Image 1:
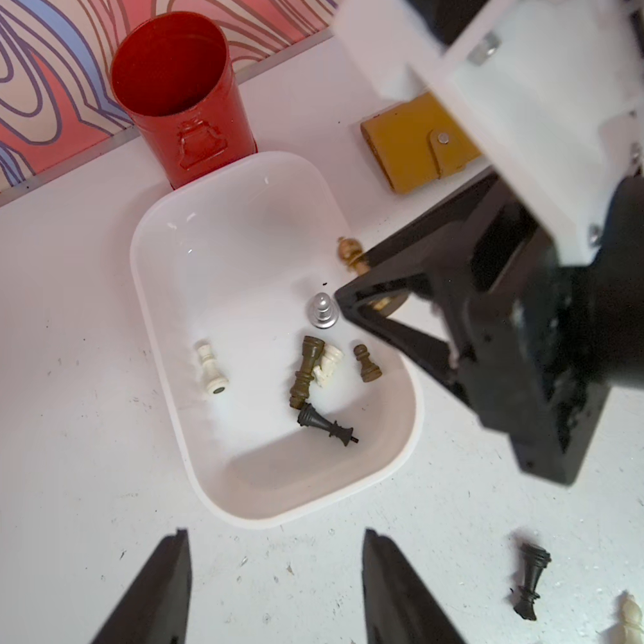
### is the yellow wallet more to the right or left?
Right

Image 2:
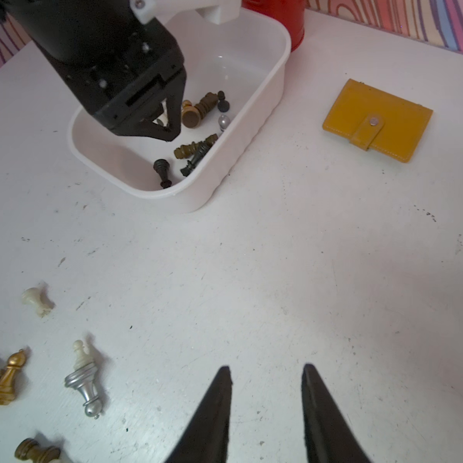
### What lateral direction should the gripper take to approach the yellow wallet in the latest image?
Right

